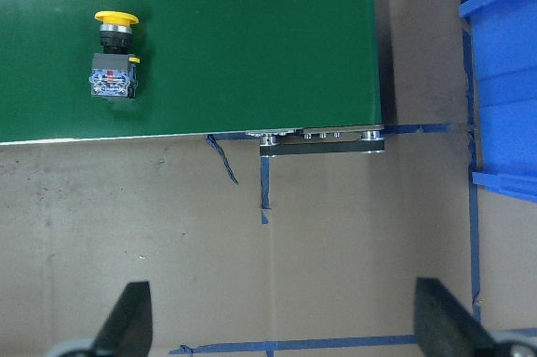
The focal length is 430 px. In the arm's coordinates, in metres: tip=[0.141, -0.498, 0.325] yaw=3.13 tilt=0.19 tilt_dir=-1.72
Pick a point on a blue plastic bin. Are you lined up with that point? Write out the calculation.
Blue plastic bin: pixel (503, 7)
Where the gripper would land: (253, 207)
Offset right in the picture ≈ 0.248 m
Offset up in the picture ≈ 0.196 m
Picture right, in the arm's axes = (cos(yaw), sin(yaw)) = (cos(3.13), sin(3.13)) = (-1.000, 0.012)
Picture up, in the arm's axes = (-sin(yaw), cos(yaw)) = (-0.012, -1.000)
Move = offset right × picture right + offset up × picture up = 0.248 × (-1.000, 0.012) + 0.196 × (-0.012, -1.000) = (-0.250, -0.193) m
New position = tip + move = (0.141, -0.498) + (-0.250, -0.193) = (-0.109, -0.691) m
Length of the move = √((-0.250)² + (-0.193)²) = 0.316 m
Lined up (within 0.02 m)? 0.316 ≥ 0.02, so no
